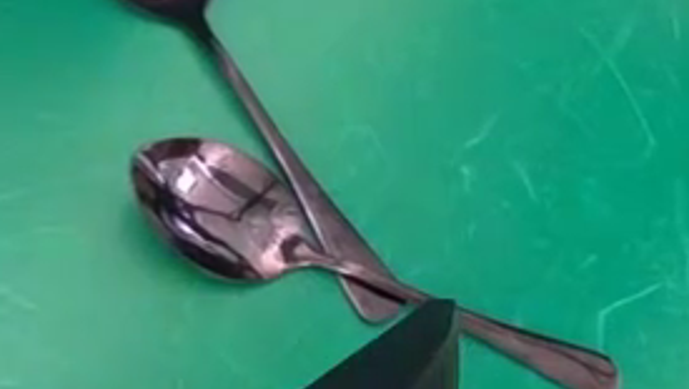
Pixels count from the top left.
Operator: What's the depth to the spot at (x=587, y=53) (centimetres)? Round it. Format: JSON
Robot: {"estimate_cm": 32}
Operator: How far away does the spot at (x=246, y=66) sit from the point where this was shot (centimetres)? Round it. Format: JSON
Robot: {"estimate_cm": 28}
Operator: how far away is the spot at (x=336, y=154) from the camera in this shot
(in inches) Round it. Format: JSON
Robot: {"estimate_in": 11}
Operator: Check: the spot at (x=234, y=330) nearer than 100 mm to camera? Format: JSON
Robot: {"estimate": false}
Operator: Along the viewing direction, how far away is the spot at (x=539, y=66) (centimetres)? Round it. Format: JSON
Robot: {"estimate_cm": 32}
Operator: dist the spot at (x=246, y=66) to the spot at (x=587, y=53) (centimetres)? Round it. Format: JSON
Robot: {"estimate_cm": 14}
